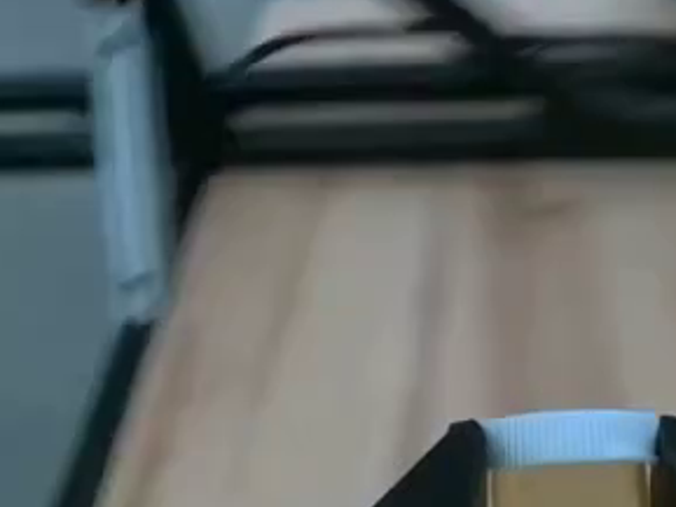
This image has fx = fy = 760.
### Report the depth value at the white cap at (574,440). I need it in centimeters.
9.0

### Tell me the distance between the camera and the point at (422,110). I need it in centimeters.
44.7

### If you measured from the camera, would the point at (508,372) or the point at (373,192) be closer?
point at (508,372)

